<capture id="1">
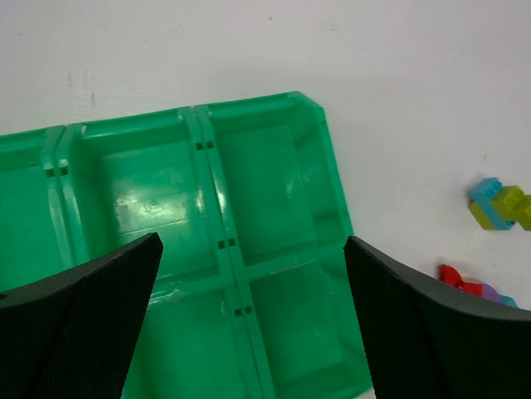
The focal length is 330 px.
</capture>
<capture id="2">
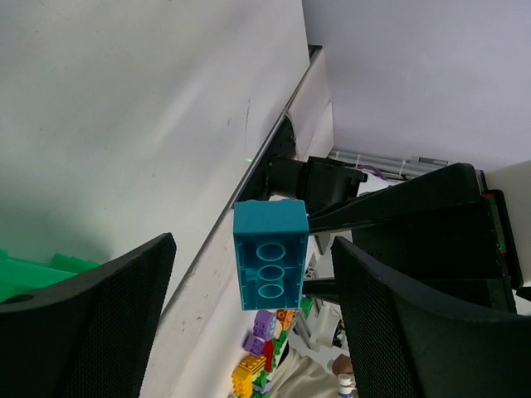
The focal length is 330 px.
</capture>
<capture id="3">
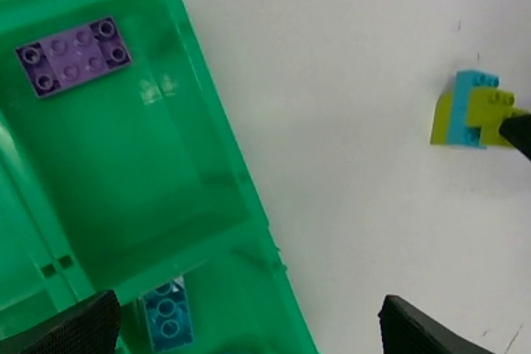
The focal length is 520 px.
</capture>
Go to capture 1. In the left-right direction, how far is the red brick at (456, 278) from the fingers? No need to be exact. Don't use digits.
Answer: Right twenty-four centimetres.
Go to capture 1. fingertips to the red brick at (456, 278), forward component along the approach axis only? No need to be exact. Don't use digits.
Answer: Ten centimetres.
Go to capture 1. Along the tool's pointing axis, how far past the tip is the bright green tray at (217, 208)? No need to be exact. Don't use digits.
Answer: Ten centimetres.
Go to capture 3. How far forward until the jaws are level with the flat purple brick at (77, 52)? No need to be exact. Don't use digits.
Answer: Twenty-one centimetres.
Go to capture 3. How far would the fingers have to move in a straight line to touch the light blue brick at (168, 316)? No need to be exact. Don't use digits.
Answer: Twenty-three centimetres.
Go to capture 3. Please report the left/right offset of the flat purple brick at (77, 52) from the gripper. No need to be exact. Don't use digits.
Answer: Left eleven centimetres.
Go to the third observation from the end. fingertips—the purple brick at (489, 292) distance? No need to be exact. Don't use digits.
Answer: Thirty-six centimetres.
